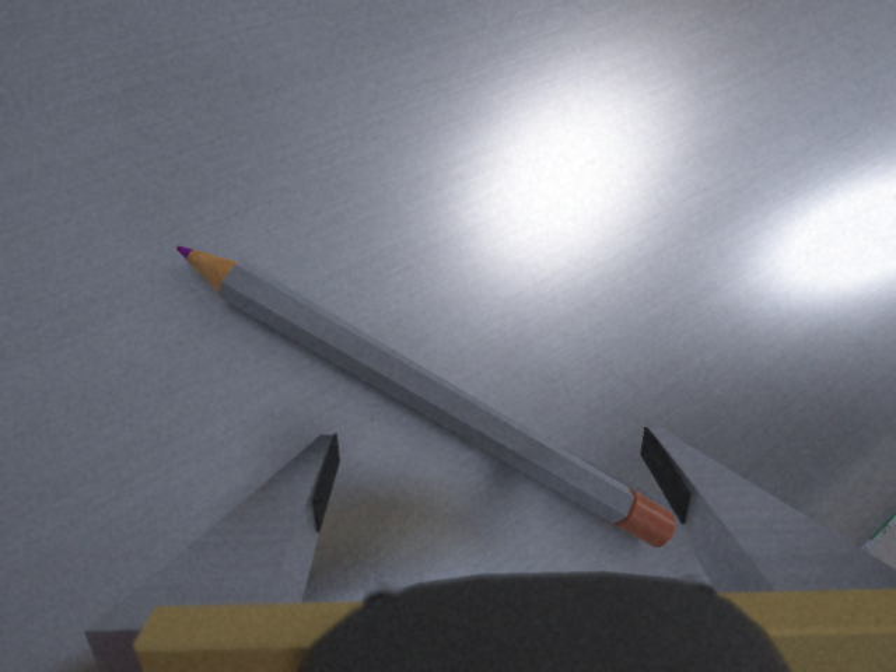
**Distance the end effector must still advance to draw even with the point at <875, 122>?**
roughly 0.131 metres

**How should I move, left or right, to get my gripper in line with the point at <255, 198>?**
left

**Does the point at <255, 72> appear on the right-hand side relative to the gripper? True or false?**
false

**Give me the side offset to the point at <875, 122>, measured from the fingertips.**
right 0.167 metres

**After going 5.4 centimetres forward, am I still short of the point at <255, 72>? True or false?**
true

